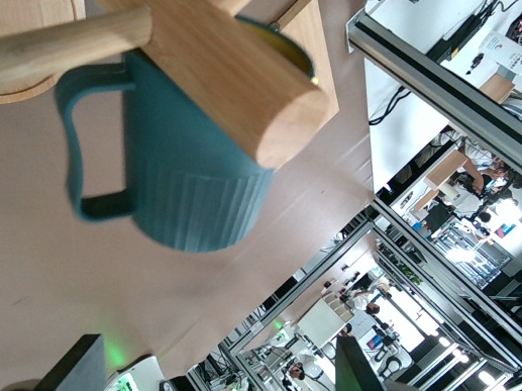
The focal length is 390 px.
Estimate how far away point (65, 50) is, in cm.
8.9
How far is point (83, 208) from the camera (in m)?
0.147
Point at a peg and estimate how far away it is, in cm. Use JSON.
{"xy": [28, 51], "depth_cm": 8.3}
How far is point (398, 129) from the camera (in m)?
1.260
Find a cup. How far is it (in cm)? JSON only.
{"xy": [192, 166], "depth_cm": 12.2}
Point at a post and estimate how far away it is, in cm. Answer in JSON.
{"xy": [211, 59], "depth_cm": 9.8}
